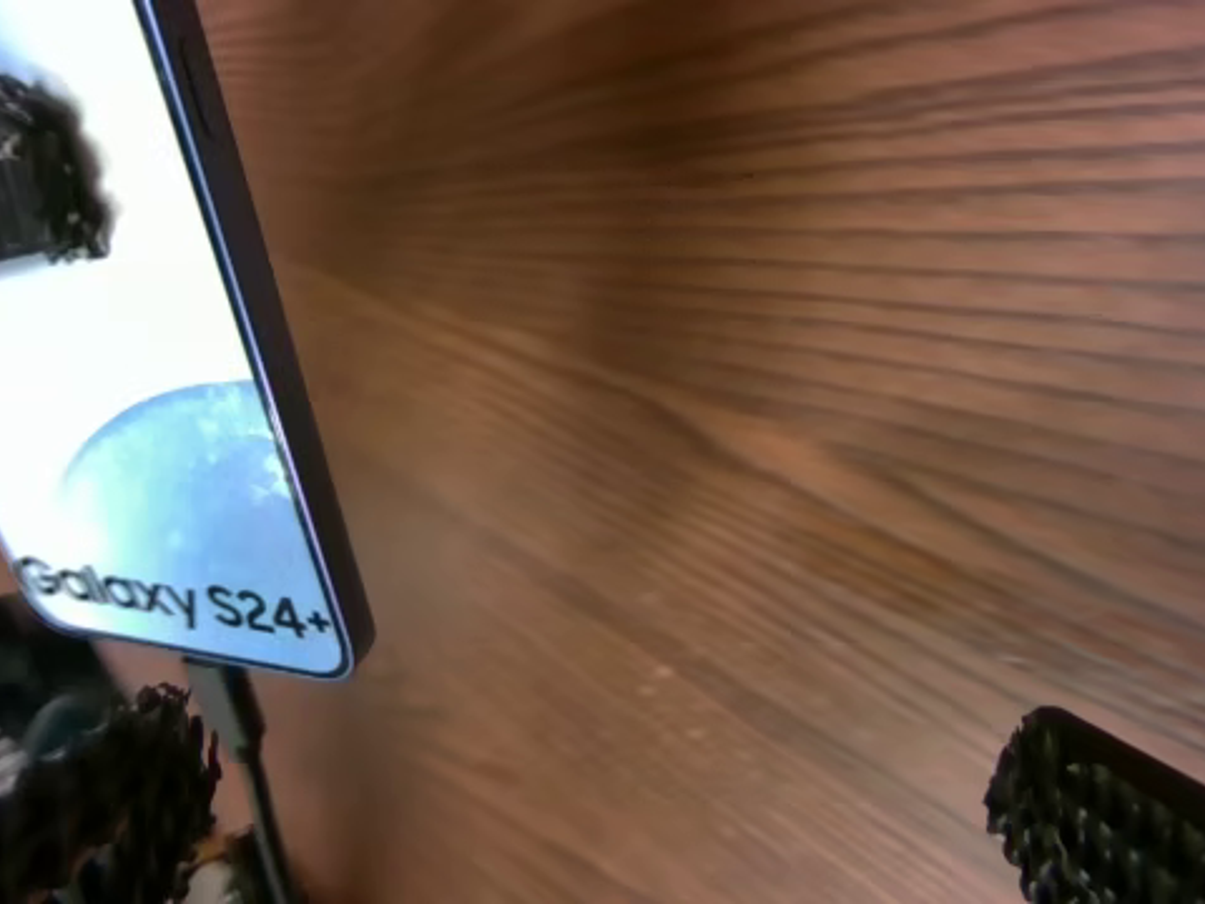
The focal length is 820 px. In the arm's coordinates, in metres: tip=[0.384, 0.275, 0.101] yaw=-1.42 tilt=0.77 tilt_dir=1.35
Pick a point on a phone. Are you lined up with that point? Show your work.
Phone: at (104, 372)
Going straight down, the gripper lands at: (966, 546)
Gap right in the image ~ -0.077 m
Gap up in the image ~ 0.040 m
Image right, in the arm's axes = (cos(yaw), sin(yaw)) = (cos(-1.42), sin(-1.42)) = (0.150, -0.989)
Image up, in the arm's axes = (-sin(yaw), cos(yaw)) = (0.989, 0.150)
Move = gap right * image right + gap up * image up = -0.077 * (0.150, -0.989) + 0.040 * (0.989, 0.150) = (0.028, 0.082) m
Target = tip + move = (0.384, 0.275) + (0.028, 0.082) = (0.412, 0.357) m
Length of the move = sqrt(0.028**2 + 0.082**2) = 0.087 m
Lined up (within 0.02 m)? 0.087 >= 0.02, so no
